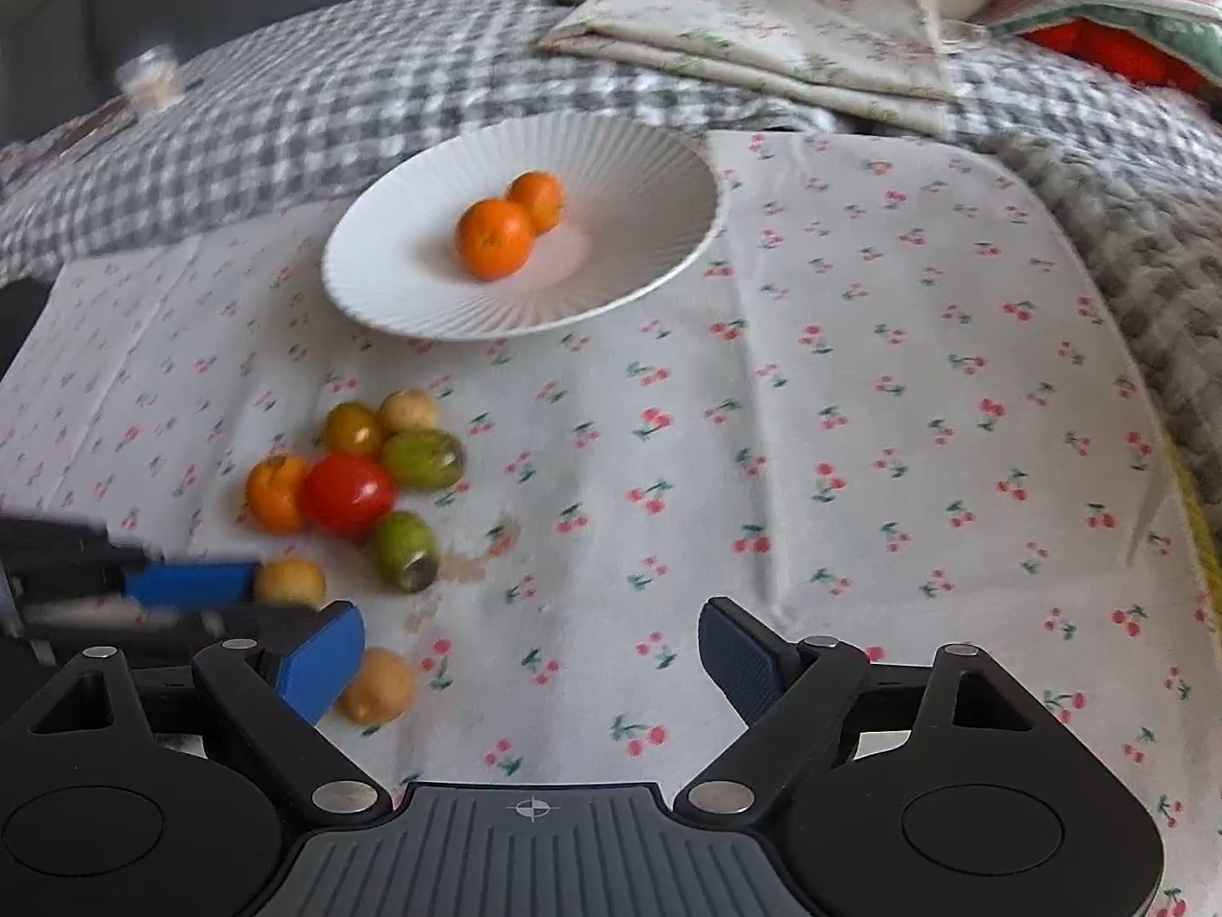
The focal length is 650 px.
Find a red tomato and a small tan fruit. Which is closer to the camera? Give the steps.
Red tomato: pixel (344, 491), depth ≈ 25.1 cm
Small tan fruit: pixel (383, 689), depth ≈ 20.5 cm
Compare the depths: 20.5 < 25.1
Closer: small tan fruit
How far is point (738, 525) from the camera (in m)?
0.234
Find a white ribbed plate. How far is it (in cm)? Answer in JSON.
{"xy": [641, 215], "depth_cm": 33.0}
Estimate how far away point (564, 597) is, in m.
0.230
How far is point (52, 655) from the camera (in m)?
0.117
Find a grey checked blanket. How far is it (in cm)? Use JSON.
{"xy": [311, 106], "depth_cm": 44.3}
